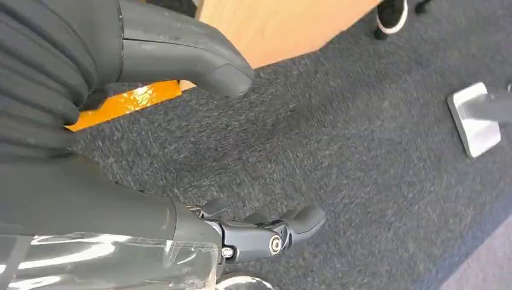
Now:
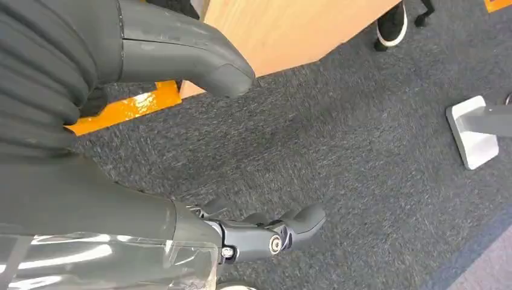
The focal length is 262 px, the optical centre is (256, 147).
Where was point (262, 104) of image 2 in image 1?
[263, 95]
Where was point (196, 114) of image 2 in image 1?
[196, 106]
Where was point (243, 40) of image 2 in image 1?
[242, 27]
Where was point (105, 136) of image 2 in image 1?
[106, 130]
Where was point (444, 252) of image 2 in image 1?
[447, 240]
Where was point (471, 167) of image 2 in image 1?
[474, 154]
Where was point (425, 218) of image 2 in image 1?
[428, 206]
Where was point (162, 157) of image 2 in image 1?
[164, 149]
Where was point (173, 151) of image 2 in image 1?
[174, 143]
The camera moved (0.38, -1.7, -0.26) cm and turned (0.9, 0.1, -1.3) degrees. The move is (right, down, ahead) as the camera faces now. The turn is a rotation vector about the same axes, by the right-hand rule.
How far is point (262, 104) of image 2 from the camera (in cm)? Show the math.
Same point in image 1: (263, 95)
Lens distortion: small
Corrected for the turn = (263, 95) rotated by (-0.9, -0.1, 1.3) degrees = (264, 99)
Parallax in y = 99 - 104 = -5 px, too small to triangulate
Depth ≈ 94.7 cm
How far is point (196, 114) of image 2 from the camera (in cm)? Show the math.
Same point in image 1: (196, 106)
Lens distortion: small
Corrected for the turn = (196, 106) rotated by (-0.9, -0.1, 1.3) degrees = (197, 109)
Parallax in y = 109 - 114 = -5 px, too small to triangulate
Depth ≈ 86.4 cm
